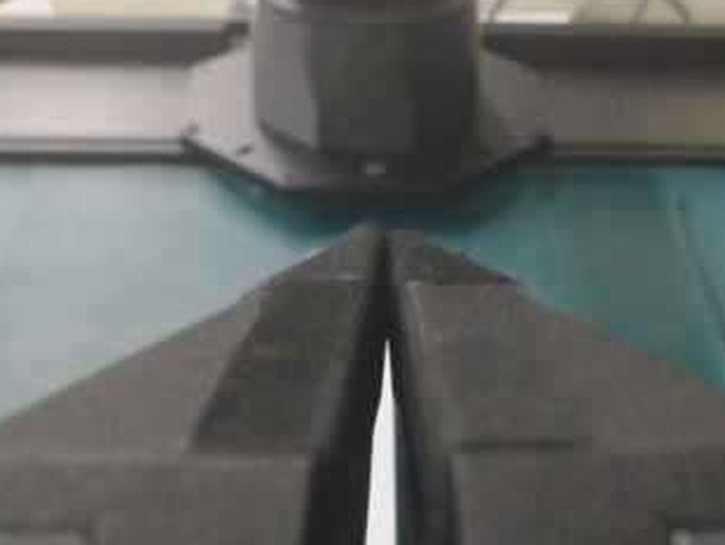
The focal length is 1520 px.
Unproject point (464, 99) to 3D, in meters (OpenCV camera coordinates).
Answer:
(0.048, -0.081, 0.711)

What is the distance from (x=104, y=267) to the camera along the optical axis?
673 mm

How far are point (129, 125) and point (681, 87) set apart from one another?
0.997 ft

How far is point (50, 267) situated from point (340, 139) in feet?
0.470

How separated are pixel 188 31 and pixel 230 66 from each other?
0.080 metres

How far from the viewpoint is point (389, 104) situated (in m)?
0.688

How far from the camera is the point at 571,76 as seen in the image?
84.9 centimetres

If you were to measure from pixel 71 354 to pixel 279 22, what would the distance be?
0.582 ft

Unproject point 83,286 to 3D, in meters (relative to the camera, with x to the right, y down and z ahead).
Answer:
(-0.121, 0.006, 0.660)

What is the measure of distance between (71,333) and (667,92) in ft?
1.229

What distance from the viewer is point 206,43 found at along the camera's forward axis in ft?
2.833

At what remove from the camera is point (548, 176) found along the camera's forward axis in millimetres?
746

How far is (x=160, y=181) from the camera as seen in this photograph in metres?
0.738

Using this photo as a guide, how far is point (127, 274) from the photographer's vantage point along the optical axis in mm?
667

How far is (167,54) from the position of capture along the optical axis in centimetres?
86.2

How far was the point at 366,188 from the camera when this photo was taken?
693 mm

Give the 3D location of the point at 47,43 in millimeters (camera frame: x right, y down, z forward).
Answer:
(-178, -130, 859)

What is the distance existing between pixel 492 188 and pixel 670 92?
15.7 centimetres
